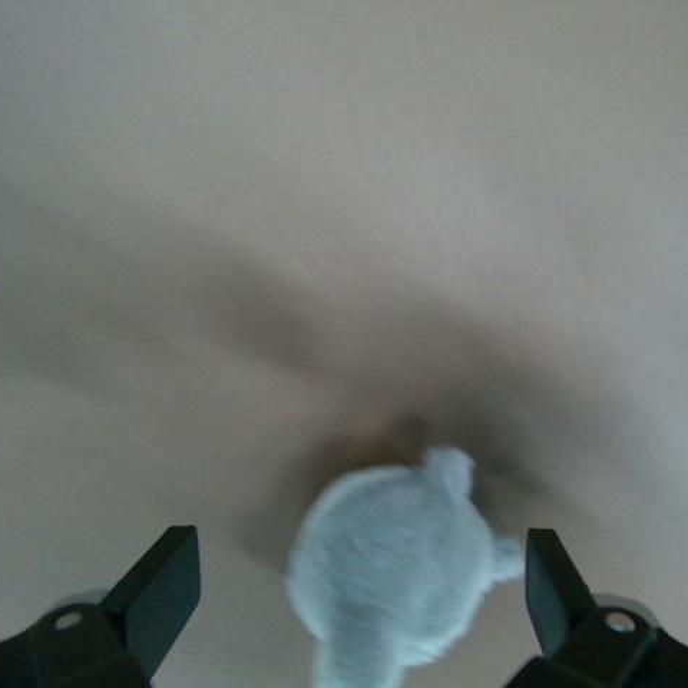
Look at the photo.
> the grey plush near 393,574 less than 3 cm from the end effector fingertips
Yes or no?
no
